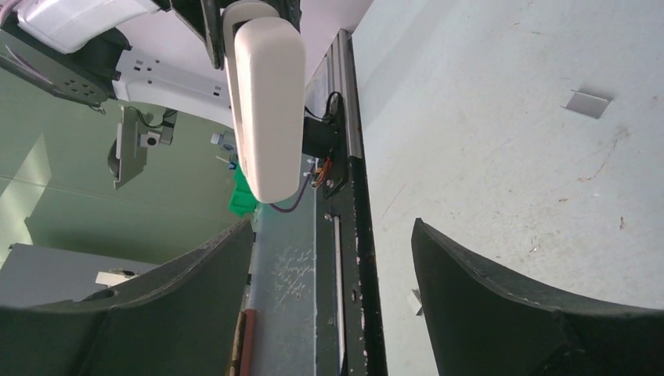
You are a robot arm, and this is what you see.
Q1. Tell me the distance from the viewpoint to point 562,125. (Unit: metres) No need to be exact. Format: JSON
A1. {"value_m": 0.24}

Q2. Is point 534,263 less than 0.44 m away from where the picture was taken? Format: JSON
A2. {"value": true}

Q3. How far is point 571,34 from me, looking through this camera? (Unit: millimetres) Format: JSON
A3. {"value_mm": 253}

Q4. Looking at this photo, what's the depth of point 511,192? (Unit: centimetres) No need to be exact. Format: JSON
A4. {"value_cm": 26}

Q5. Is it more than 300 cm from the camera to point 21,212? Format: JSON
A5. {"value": false}

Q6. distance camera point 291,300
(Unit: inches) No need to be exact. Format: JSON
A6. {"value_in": 24}

